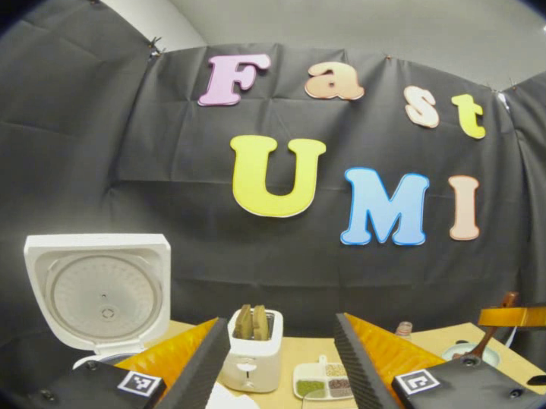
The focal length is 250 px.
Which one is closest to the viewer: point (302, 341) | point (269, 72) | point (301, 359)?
point (301, 359)

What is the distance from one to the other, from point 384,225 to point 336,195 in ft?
0.78

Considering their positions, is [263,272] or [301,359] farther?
[263,272]

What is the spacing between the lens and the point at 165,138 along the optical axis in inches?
36.25

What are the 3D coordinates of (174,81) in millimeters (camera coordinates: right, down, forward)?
(-472, -671, 949)

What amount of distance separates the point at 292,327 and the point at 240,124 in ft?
3.12

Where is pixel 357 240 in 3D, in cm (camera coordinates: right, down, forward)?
(31.8, 15.1, 86.5)

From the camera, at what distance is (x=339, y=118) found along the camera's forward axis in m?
0.90

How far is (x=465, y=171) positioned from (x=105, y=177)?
1592 mm

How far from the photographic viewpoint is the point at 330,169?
2.920 ft

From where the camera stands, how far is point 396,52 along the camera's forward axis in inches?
67.69

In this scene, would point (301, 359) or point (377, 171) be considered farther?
point (377, 171)

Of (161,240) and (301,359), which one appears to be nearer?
(161,240)

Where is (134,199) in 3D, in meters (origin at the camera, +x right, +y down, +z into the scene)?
(-0.577, -0.029, 0.896)

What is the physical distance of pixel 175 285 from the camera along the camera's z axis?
2.857ft

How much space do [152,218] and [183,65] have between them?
2.781 feet

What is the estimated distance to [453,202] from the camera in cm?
84.2

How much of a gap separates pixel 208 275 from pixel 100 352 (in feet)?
1.92

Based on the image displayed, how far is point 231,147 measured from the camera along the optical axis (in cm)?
90.9

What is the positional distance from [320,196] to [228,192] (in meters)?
0.34

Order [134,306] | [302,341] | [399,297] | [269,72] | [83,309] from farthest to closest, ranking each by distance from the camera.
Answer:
1. [269,72]
2. [399,297]
3. [302,341]
4. [134,306]
5. [83,309]

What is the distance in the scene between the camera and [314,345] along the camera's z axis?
0.68m

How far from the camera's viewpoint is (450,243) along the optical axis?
0.83 meters
